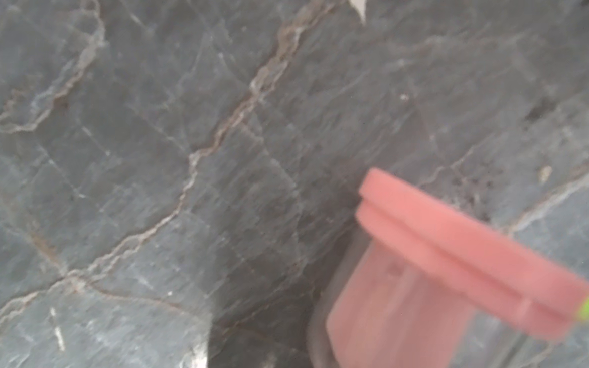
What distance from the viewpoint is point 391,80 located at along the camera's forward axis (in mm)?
85

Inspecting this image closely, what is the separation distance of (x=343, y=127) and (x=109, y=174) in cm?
6.3

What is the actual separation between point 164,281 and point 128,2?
0.220 feet

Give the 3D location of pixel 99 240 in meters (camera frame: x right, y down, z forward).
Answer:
(-0.055, 0.015, 0.094)

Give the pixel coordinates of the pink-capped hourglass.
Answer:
(399, 351)

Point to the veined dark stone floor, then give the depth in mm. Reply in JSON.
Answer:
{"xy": [87, 127], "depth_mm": 90}

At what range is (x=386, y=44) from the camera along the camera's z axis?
84 mm

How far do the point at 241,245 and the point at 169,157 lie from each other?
0.029 m

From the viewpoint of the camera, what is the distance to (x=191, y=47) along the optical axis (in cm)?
8.6

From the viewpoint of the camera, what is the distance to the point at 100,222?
9.3 cm

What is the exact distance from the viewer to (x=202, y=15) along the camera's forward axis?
0.085 meters

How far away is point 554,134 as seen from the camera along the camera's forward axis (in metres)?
0.085

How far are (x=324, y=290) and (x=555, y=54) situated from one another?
0.077 m

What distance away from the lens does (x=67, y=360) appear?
99mm

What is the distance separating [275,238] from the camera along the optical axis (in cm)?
9.1

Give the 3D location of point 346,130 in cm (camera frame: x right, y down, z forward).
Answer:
(1.3, -1.2, 8.7)
